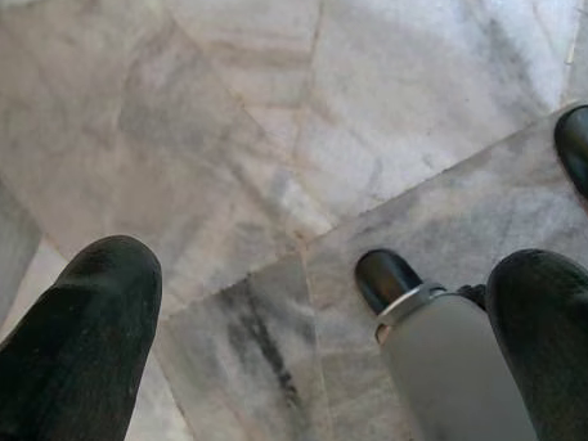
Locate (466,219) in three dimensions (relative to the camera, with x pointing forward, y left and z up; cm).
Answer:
(64.2, -21.1, 0.1)

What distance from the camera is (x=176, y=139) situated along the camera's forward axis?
2.205ft

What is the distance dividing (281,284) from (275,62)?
0.915 ft

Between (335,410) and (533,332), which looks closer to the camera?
(533,332)

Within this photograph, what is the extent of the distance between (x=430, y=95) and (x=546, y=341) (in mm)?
588

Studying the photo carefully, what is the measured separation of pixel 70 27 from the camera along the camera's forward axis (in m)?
0.675

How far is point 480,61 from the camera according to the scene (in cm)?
62.4

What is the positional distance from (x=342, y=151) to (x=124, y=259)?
57.3 cm

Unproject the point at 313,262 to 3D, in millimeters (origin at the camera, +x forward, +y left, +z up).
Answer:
(666, -24, -55)

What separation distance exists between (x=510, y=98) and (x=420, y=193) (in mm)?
153

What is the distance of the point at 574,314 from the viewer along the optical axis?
0.251ft

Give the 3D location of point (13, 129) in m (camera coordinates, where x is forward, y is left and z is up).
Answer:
(0.701, 0.377, 0.123)

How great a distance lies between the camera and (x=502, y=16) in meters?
0.617

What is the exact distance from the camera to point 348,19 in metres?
0.633

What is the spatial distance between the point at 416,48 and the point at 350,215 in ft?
0.704

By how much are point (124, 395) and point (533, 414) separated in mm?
69

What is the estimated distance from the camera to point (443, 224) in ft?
2.117

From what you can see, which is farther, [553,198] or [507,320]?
[553,198]

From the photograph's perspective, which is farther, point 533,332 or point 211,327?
point 211,327

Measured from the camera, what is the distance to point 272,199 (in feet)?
2.177

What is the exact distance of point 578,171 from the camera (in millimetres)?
611
